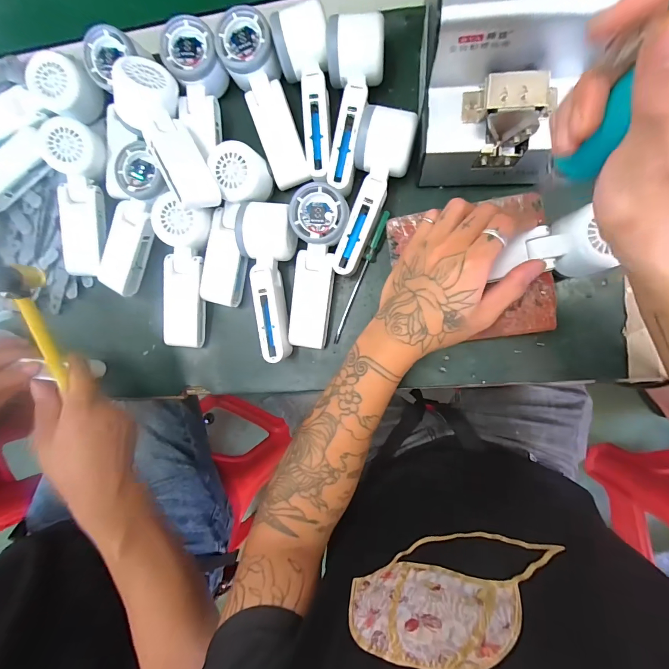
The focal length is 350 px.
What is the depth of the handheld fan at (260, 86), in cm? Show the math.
Edges: (234, 6), (285, 190)
True span ~ 20.1 cm
Span in pixels = sqrt((285 - 234)**2 + (190 - 6)**2) = 191 px
Depth = focal length * true span / span in pixels = 350 * 20.1 / 191 = 36.8 cm
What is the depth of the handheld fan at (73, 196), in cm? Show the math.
Edges: (61, 116), (96, 276)
True span ~ 18.8 cm
Span in pixels = sqrt((96 - 61)**2 + (276 - 116)**2) = 164 px
Depth = focal length * true span / span in pixels = 350 * 18.8 / 164 = 40.1 cm
